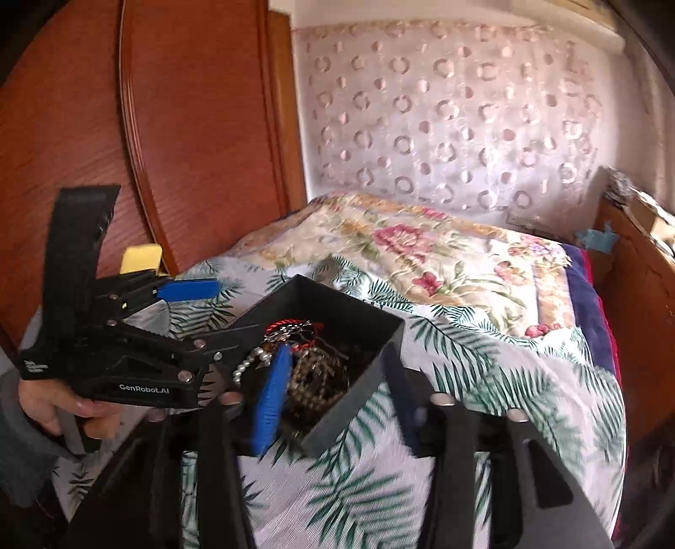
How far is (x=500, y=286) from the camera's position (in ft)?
2.462

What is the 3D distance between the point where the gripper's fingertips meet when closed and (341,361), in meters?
0.099

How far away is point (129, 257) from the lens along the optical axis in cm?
47.6

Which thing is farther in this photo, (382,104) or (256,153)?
(382,104)

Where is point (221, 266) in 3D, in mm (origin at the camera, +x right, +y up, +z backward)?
(-198, 32, -418)

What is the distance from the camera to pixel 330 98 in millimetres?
1700

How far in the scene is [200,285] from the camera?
0.207 m

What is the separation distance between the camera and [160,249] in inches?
22.42

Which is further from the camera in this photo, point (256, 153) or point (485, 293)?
point (256, 153)

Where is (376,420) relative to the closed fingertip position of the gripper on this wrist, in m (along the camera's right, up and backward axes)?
(0.032, -0.077, -0.066)

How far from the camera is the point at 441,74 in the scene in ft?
4.040

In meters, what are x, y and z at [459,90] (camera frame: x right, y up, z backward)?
(0.837, 1.323, -1.249)

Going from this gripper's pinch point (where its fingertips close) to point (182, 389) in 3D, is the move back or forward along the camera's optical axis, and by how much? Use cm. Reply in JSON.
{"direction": "back", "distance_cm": 3.1}

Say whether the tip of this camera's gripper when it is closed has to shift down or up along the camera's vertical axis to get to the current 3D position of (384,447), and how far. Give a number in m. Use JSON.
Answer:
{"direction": "down", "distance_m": 0.092}

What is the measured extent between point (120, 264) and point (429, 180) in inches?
77.02

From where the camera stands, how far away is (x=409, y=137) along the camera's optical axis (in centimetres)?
164.1

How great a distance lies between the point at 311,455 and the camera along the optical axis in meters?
0.162

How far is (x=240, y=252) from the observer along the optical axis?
0.906m

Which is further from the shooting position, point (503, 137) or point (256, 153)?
point (503, 137)

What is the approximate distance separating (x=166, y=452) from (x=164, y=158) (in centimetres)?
97.3

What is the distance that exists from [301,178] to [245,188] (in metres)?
1.206

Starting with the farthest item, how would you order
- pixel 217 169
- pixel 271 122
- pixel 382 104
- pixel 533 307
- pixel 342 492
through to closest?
1. pixel 382 104
2. pixel 271 122
3. pixel 217 169
4. pixel 533 307
5. pixel 342 492

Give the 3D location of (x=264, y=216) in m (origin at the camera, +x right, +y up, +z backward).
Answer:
(-0.361, 0.343, -1.241)

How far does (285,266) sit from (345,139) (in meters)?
1.533

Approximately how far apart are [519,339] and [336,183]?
1.970 meters

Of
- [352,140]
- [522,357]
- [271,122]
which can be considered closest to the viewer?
[522,357]

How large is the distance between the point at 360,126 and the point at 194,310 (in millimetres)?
1953
